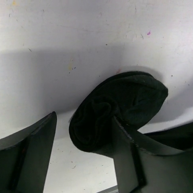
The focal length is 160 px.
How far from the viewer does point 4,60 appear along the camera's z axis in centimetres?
10.7

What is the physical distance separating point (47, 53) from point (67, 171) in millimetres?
166

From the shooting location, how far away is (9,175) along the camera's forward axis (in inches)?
2.58

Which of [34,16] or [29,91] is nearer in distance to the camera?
[34,16]

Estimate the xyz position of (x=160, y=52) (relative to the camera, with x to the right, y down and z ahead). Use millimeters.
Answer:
(62, -43, 159)

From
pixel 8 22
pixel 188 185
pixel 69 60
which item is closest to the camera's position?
pixel 188 185

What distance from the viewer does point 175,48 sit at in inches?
6.47

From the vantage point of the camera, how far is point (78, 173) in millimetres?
230

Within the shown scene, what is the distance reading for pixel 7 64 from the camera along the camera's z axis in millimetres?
109

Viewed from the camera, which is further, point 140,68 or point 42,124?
point 140,68

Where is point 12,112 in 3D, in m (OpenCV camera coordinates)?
(-0.071, 0.014, 0.133)

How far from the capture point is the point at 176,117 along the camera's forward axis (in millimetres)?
243

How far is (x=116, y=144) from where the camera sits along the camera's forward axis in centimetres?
11.3

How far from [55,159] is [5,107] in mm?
95

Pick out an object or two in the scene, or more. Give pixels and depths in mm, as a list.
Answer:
- white table (80, 36): 119 mm

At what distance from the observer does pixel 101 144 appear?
158mm

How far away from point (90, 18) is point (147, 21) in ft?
0.166

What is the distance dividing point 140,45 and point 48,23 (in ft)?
0.266
